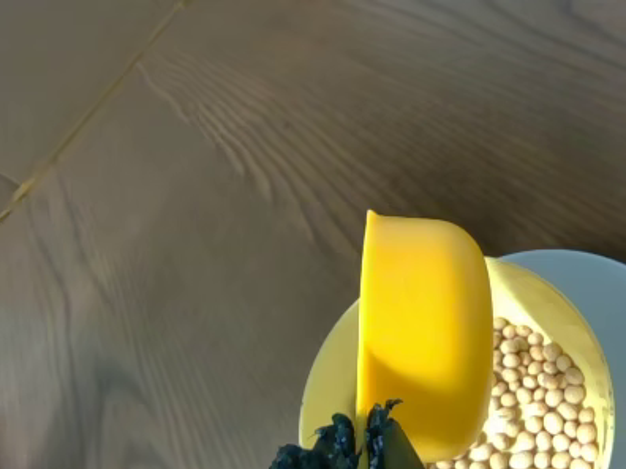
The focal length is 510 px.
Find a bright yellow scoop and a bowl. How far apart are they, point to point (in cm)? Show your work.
Bright yellow scoop: pixel (426, 289), depth ≈ 11.0 cm
Bowl: pixel (528, 302), depth ≈ 19.8 cm
Offset in the image plane ≈ 5.4 cm
Depth offset = 19.8 - 11.0 = 8.8 cm
Total distance = √(offset in the image plane² + depth offset²) = √(5.4² + 8.8²) = 10.3 cm
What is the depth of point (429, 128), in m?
0.37
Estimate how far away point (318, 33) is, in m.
0.51
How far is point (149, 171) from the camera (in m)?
0.59
